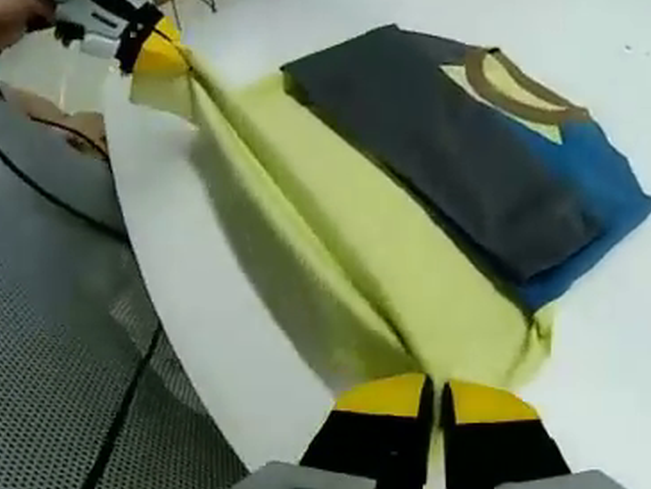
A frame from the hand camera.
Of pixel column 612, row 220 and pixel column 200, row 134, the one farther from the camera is pixel column 200, row 134.
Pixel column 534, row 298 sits 19.6 centimeters from the camera.
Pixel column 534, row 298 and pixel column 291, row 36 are 39.4 centimeters apart.
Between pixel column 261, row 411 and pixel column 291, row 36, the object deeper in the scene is pixel column 291, row 36.
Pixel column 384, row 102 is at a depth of 30.5 centimeters.
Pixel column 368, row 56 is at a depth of 34.0 centimeters.
